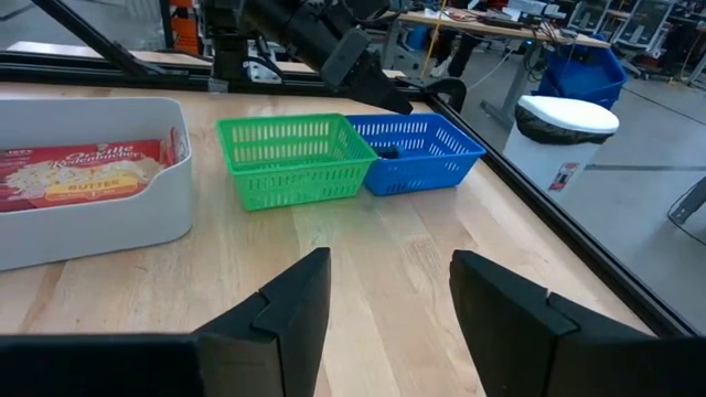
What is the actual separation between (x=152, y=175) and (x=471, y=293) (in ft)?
1.045

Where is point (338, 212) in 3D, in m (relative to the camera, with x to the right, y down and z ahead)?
(-0.018, 0.012, 0.387)

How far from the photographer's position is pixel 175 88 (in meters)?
0.570

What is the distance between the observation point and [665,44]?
15.710 ft

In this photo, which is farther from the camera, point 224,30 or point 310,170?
point 224,30

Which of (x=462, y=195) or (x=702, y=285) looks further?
(x=702, y=285)

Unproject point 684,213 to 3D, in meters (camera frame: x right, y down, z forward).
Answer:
(2.032, 0.078, 2.164)

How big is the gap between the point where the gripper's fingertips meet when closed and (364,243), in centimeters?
24.7

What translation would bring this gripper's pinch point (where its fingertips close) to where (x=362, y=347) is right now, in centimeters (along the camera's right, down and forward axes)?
(-0.5, 9.1, 15.5)

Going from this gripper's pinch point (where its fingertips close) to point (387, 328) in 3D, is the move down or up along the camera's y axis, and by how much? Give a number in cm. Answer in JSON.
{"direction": "down", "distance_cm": 8.3}

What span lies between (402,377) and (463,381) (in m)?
0.046

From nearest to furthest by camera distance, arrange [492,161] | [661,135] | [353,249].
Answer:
[353,249] → [492,161] → [661,135]

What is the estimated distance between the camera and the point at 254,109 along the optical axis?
55.9cm

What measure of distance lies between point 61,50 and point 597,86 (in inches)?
126.62

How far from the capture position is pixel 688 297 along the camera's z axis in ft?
5.371

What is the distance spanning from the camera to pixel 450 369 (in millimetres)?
261

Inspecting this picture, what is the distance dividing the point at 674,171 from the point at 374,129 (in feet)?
11.182

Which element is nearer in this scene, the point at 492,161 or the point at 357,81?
the point at 357,81

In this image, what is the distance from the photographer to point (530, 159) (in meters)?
1.619

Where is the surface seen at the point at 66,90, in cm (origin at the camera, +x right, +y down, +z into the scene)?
(-41.9, -16.0, 51.0)

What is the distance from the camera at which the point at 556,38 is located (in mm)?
2360

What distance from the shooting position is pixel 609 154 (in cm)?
287.2

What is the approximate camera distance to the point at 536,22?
246.7 cm

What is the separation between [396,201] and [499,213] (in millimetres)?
129

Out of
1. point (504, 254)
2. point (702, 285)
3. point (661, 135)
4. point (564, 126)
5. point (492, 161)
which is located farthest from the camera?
point (661, 135)

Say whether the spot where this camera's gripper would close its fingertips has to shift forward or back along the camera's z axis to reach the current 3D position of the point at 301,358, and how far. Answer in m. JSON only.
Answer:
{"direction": "back", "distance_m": 0.037}

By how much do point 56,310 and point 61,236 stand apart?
0.054 metres
